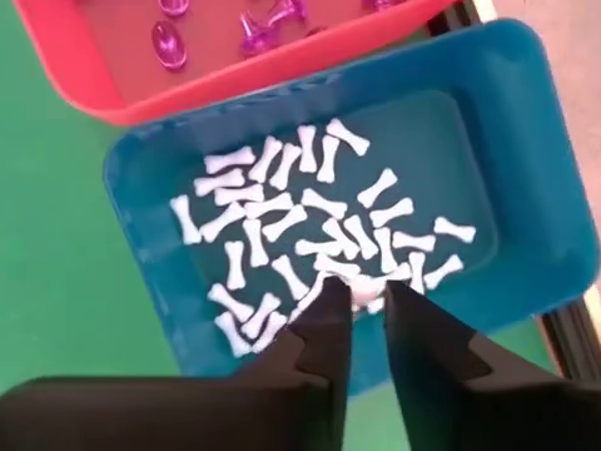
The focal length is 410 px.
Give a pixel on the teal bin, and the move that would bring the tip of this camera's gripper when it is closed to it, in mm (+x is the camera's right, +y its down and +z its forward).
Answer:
[515,150], offset (91, -57, 91)

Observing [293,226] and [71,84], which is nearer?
[71,84]

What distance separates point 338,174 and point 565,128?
111 millimetres

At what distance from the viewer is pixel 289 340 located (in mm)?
71

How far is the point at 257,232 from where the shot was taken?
21.9 centimetres

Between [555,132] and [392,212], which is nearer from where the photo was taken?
[555,132]

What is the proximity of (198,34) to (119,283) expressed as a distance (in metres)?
0.14

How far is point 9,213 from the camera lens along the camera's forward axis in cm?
21.3

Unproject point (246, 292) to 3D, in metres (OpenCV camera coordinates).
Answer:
(-0.029, 0.036, 0.219)

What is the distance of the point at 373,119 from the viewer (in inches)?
8.90

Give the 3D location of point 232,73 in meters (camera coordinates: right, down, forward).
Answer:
(-0.026, -0.059, 0.159)

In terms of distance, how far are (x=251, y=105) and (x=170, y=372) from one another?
0.14 m

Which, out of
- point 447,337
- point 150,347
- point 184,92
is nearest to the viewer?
point 447,337

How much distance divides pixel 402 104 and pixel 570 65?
42.33 inches

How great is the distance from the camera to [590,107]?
1.02 metres

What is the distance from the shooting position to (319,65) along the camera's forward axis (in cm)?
19.5

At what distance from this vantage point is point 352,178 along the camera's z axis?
8.82 inches

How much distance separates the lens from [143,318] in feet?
0.72
